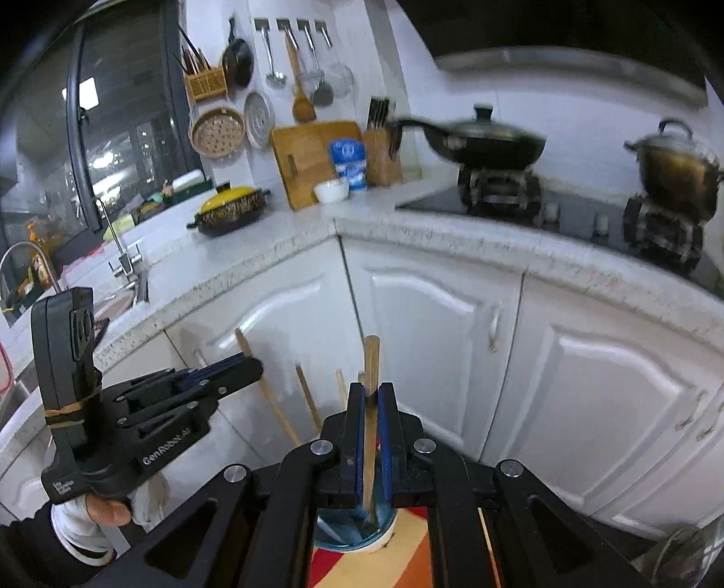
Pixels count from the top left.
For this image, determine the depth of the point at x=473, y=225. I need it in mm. ~428 mm
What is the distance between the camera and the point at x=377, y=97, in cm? ~77.5 cm
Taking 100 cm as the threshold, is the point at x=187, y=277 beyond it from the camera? No
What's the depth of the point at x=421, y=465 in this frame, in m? ~0.074 m
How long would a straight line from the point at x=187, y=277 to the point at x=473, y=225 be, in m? ~0.576 m
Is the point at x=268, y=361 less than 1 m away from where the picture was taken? Yes
